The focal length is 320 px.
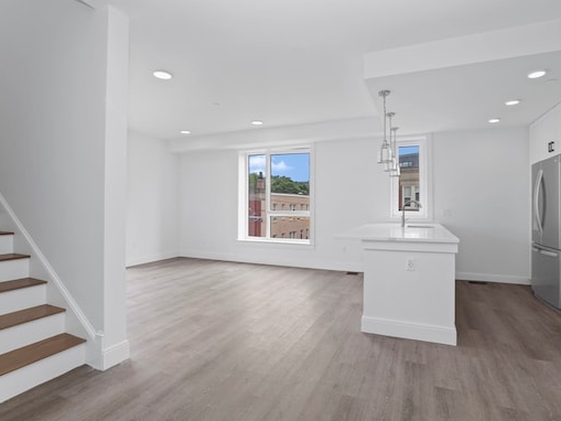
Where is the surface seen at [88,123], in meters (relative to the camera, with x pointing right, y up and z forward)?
(-1.35, 0.61, 2.31)

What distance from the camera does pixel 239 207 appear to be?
6685 millimetres

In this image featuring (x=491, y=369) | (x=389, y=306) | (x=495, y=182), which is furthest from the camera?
(x=495, y=182)

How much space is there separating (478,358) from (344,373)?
3.54 feet

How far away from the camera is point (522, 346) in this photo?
2.61 metres

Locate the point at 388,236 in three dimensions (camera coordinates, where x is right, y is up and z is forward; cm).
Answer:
(98, -23, 291)

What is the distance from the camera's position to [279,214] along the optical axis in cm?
653

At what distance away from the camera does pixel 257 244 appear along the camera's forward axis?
6453mm

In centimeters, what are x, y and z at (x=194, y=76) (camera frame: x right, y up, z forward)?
(-91, 143, 345)

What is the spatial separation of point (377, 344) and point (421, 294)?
22.8 inches

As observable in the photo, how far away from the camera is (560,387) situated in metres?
2.02

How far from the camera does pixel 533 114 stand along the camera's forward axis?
3.98 meters

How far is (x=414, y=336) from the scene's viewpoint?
2.78 meters

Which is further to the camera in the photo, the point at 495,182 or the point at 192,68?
the point at 495,182

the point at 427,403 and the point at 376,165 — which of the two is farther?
the point at 376,165

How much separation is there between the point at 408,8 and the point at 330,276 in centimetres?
397

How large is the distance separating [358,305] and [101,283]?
8.74ft

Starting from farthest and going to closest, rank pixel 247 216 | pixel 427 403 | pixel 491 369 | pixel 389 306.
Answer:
1. pixel 247 216
2. pixel 389 306
3. pixel 491 369
4. pixel 427 403

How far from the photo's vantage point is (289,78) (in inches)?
137

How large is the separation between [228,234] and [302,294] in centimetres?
296

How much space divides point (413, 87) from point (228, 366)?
2957mm

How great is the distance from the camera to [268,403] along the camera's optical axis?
1.88 metres
